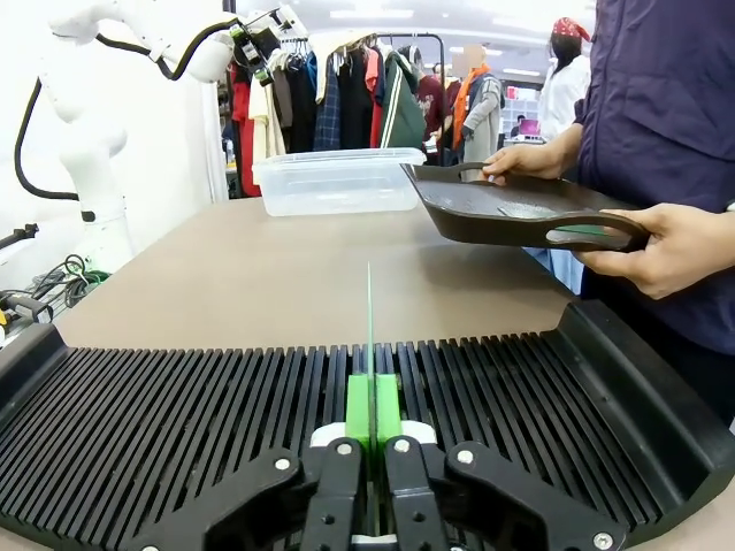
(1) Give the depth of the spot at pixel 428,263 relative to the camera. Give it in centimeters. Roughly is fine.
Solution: 50 cm.
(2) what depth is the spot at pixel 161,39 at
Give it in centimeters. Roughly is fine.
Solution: 77 cm.
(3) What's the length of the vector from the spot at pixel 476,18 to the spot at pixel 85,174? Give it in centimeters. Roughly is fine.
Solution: 564 cm.
